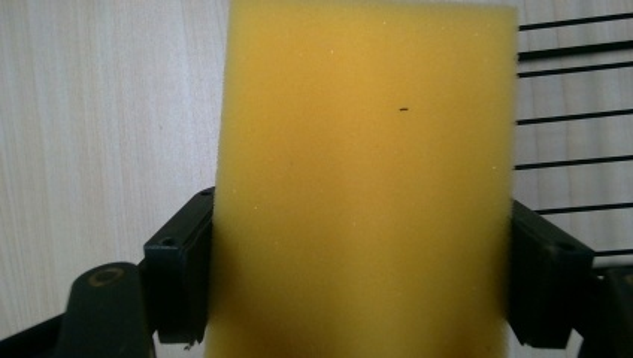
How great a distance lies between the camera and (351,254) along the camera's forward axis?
6.2 cm

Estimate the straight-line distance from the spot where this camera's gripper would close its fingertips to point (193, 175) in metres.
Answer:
0.089

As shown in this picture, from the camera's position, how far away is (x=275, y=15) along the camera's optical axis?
63 mm

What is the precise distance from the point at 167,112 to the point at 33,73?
7.6cm

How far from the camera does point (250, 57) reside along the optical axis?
64 mm

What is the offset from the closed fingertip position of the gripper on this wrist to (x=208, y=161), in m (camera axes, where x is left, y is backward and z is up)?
(0.063, -0.052, 0.015)

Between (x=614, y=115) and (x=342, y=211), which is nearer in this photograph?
(x=342, y=211)

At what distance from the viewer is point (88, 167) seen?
167 millimetres

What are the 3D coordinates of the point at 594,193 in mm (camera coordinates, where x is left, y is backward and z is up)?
(-134, -154, -7)

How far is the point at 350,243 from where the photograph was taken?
0.062 meters

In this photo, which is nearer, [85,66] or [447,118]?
[447,118]

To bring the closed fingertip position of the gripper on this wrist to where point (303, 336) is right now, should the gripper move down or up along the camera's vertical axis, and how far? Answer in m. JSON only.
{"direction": "down", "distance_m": 0.024}

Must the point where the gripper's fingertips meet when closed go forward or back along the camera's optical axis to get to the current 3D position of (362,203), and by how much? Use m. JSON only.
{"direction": "back", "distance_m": 0.050}

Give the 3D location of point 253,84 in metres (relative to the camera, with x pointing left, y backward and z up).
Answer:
(0.012, -0.064, 0.019)

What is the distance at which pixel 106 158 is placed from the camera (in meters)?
0.167

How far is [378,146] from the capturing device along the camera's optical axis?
62 mm

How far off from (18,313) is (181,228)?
0.174 meters

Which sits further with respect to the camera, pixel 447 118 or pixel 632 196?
pixel 632 196

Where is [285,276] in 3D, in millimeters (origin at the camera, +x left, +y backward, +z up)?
(6, -63, -19)

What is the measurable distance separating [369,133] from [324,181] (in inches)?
0.49

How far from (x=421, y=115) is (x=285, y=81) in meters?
0.027

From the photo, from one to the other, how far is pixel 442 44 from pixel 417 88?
0.41 inches

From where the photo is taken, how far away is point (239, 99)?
0.065 meters

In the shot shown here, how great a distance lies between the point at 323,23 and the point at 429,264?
0.051m

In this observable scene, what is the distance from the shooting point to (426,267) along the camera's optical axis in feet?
0.201
